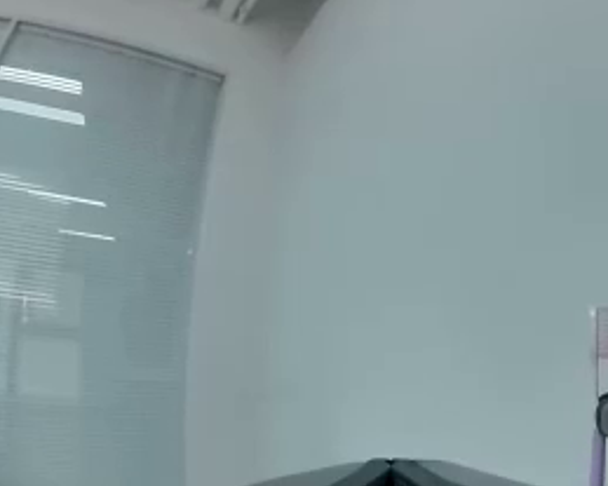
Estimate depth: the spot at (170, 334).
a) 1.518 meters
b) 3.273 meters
a
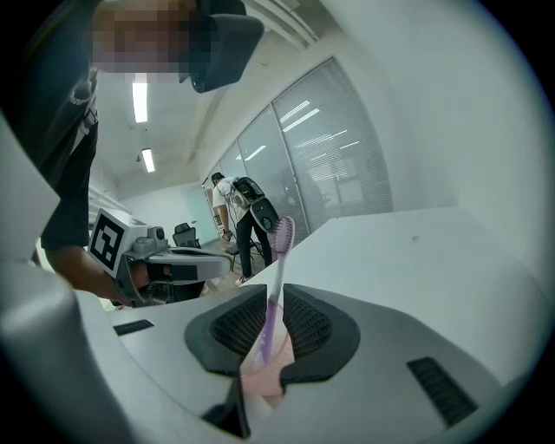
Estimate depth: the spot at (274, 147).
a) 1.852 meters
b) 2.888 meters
a
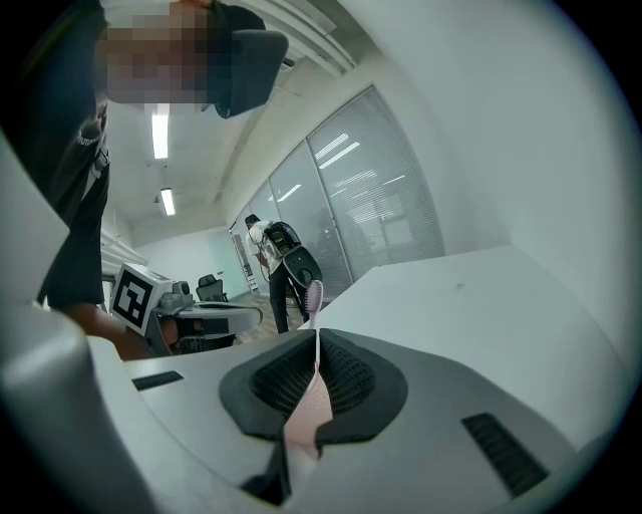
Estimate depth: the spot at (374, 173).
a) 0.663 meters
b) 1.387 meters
b
